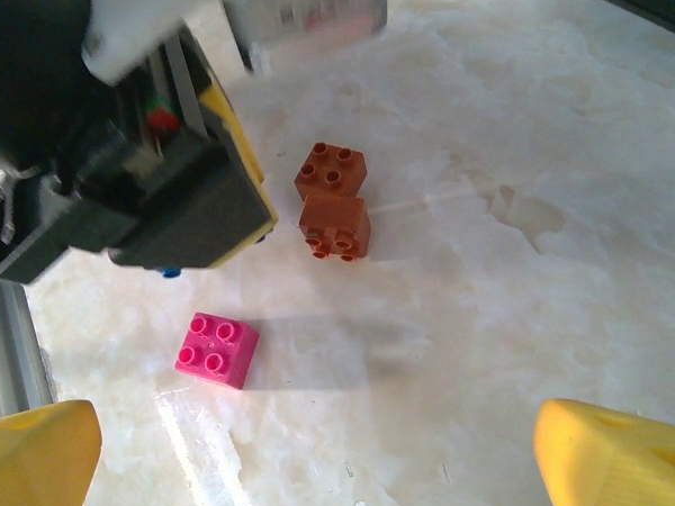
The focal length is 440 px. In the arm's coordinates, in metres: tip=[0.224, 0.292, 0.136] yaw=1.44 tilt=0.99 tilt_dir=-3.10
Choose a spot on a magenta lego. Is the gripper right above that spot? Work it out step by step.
Magenta lego: at (216, 348)
Going straight down, the gripper lands at: (385, 465)
Offset right in the image ≈ -0.079 m
Offset up in the image ≈ 0.054 m
Image right, in the arm's axes = (cos(yaw), sin(yaw)) = (cos(1.44), sin(1.44)) = (0.130, 0.991)
Image up, in the arm's axes = (-sin(yaw), cos(yaw)) = (-0.991, 0.130)
Move = offset right × image right + offset up × image up = -0.079 × (0.130, 0.991) + 0.054 × (-0.991, 0.130) = (-0.064, -0.071) m
Goal = tip + move = (0.224, 0.292) + (-0.064, -0.071) = (0.160, 0.221) m
Distance to move = √((-0.064)² + (-0.071)²) = 0.096 m
Lined up (within 0.02 m)? 0.096 ≥ 0.02, so no
